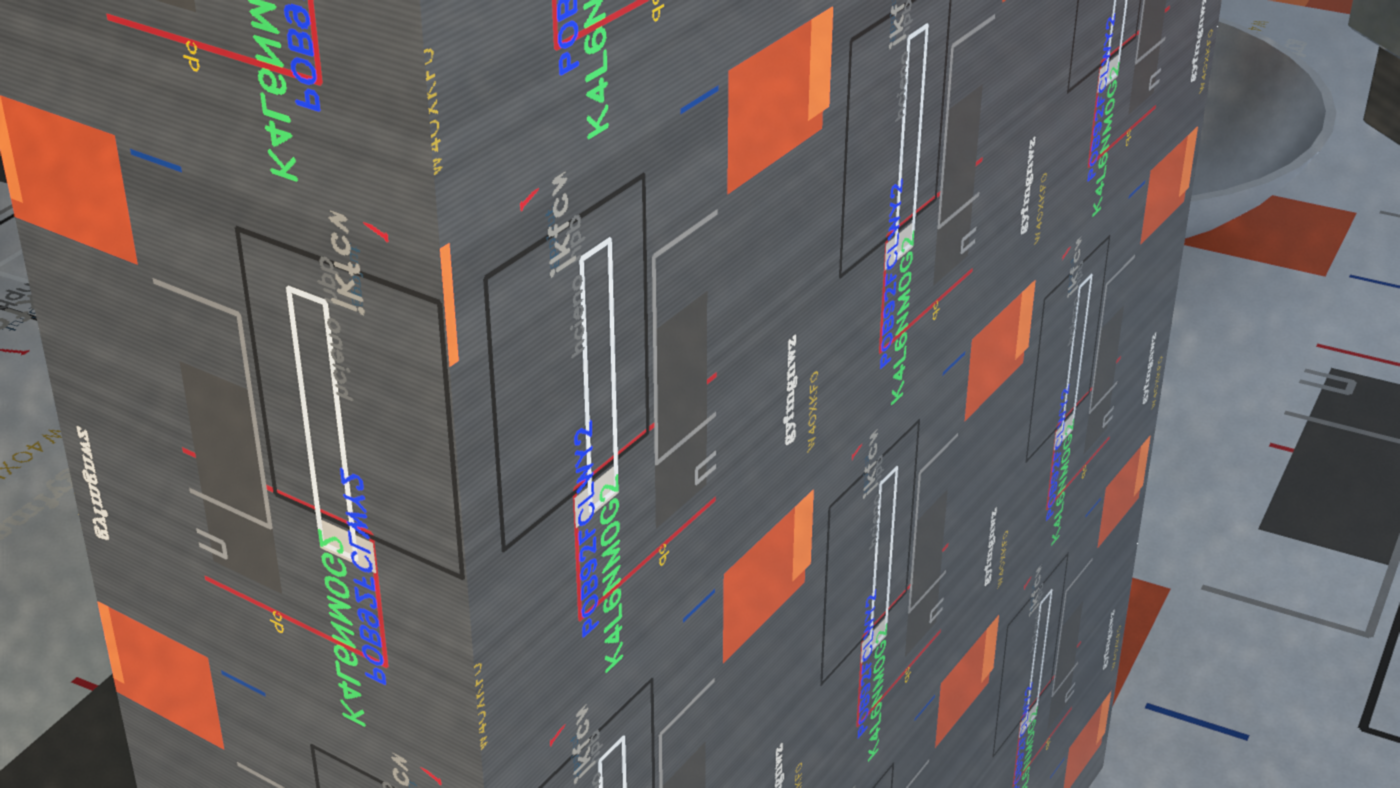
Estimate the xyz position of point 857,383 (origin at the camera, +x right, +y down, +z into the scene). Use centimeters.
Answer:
(1.9, -0.1, 23.3)

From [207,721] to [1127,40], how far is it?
0.156 metres

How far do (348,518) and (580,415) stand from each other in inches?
0.92

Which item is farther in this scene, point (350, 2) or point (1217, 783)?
point (1217, 783)

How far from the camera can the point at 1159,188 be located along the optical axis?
30.9 centimetres

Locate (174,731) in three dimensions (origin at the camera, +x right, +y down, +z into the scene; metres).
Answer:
(-0.059, 0.038, 0.217)

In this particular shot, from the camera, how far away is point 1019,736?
33.8 cm

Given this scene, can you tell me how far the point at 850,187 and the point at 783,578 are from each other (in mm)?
48

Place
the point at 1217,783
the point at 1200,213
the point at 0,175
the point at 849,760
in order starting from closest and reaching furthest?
the point at 849,760
the point at 1217,783
the point at 1200,213
the point at 0,175

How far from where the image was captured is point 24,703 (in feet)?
1.354

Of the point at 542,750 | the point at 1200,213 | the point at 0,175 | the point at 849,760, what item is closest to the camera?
the point at 542,750

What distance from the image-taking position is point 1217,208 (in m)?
0.534

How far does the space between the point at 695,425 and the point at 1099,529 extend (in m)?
0.157

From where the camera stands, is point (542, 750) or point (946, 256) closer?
point (542, 750)

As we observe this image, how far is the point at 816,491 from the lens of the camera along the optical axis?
0.762 ft

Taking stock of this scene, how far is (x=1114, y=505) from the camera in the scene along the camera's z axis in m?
0.343

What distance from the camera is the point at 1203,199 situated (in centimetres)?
52.6

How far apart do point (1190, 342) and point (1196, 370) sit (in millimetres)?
15

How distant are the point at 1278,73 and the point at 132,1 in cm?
50.7

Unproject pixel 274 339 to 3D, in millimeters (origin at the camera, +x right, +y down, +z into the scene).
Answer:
(-38, -5, 173)

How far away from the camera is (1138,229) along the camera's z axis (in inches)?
12.06

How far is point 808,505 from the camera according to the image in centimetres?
23.2
